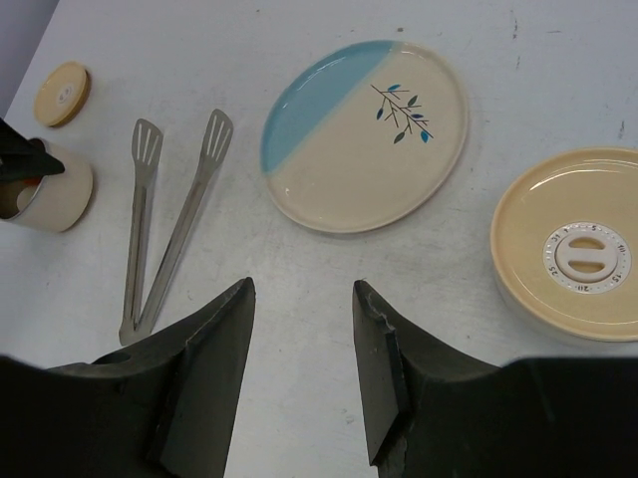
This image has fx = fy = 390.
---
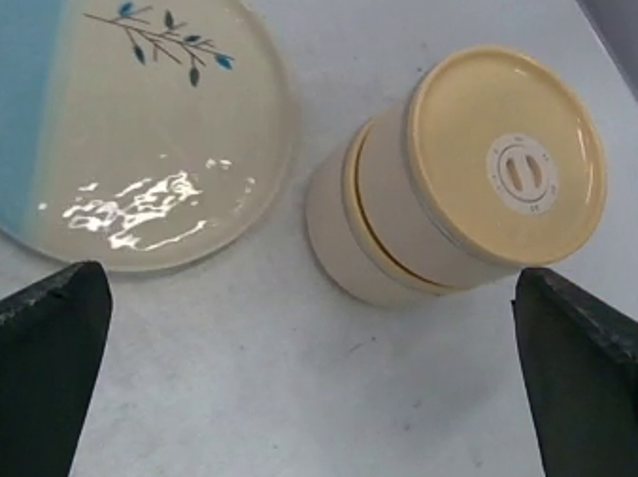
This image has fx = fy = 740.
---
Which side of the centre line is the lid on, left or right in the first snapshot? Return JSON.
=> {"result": "left"}
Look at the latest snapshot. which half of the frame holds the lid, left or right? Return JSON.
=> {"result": "right"}
